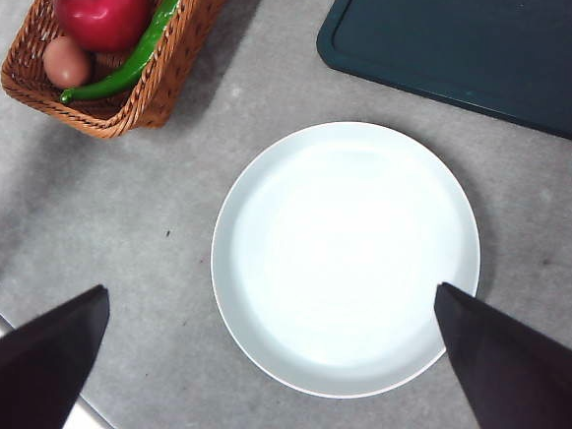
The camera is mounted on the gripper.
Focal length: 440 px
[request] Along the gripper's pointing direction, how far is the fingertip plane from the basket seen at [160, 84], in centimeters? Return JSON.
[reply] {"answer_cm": 28.1}
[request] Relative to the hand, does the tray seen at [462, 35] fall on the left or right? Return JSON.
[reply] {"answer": "right"}
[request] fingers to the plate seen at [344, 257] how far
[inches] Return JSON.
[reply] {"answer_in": 7.7}
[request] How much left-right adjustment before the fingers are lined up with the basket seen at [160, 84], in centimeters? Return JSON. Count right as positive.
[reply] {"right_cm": -9.4}
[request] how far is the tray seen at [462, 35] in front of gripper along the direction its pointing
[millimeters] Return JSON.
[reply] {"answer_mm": 231}
